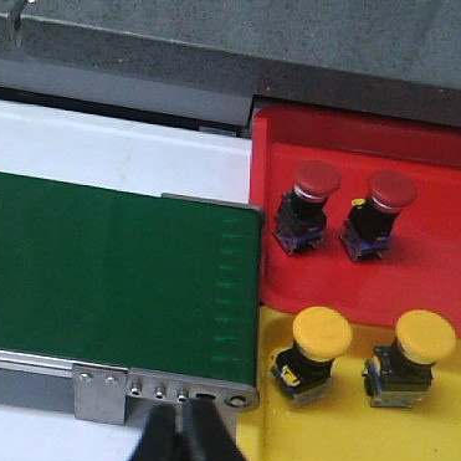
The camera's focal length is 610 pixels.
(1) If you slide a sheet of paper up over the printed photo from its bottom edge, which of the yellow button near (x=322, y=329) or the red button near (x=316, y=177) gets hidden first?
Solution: The yellow button
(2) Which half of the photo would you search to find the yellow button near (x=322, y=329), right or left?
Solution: Right
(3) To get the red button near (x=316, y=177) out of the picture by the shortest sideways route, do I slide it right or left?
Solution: Right
